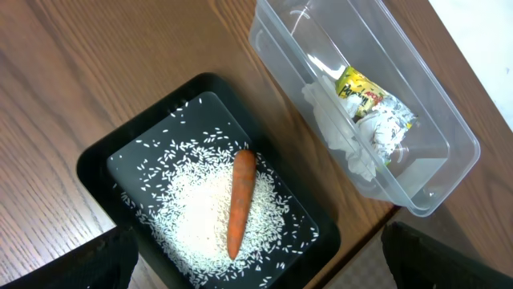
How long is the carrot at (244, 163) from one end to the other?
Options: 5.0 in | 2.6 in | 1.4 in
5.0 in
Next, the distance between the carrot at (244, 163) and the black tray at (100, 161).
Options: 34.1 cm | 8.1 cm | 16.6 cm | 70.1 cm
16.6 cm
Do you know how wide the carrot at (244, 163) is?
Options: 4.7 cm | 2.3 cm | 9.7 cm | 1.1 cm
2.3 cm
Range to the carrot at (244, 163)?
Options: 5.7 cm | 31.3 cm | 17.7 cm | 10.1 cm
31.3 cm
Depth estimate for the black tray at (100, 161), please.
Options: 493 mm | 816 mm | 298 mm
298 mm
